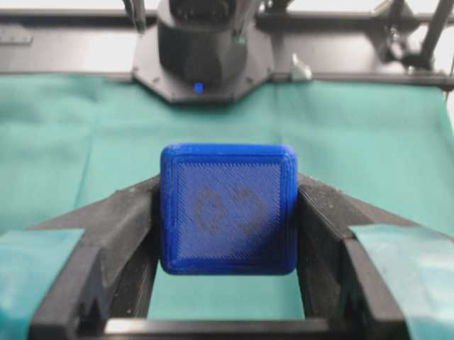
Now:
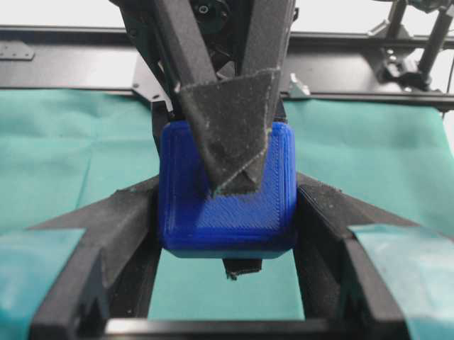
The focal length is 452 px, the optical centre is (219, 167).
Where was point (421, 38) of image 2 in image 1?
[425, 16]
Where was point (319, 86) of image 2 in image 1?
[321, 67]
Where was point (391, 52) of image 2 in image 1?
[394, 30]
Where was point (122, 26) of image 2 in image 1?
[122, 8]
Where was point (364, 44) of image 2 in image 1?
[367, 22]
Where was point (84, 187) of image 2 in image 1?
[85, 174]
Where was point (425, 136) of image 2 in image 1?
[429, 118]
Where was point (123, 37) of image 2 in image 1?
[124, 19]
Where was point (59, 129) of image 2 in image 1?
[59, 116]
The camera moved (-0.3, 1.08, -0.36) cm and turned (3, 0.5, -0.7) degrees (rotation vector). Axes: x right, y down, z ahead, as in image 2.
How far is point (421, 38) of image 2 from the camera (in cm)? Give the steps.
In image 1: (425, 16)
Lens distortion: small
With the camera's turn undone = (425, 16) rotated by (-3, -0.5, 0.7) degrees = (419, 45)
Parallax in y = 45 - 38 = 7 px, too small to triangulate
Depth by eye ≈ 74.7 cm
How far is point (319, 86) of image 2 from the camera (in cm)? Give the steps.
In image 1: (321, 67)
Lens distortion: small
With the camera's turn undone = (321, 67) rotated by (-3, -0.5, 0.7) degrees = (317, 93)
Parallax in y = 93 - 86 = 7 px, too small to triangulate
Depth by eye ≈ 67.7 cm
